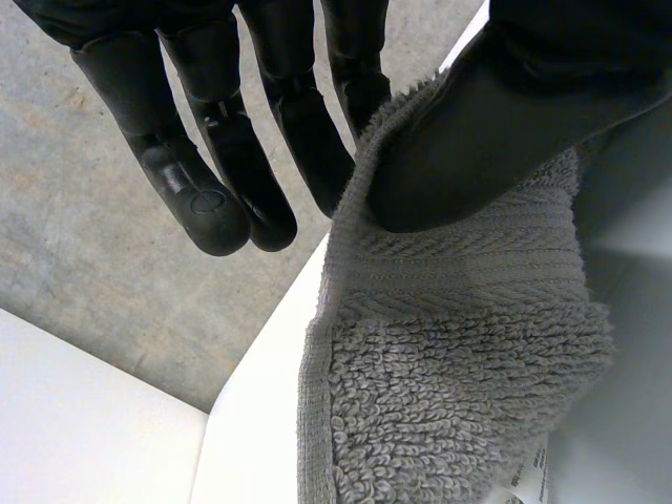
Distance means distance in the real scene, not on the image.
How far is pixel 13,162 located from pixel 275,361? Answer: about 0.469 m
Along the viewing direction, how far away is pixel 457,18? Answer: about 0.657 m
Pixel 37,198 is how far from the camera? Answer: about 0.590 m
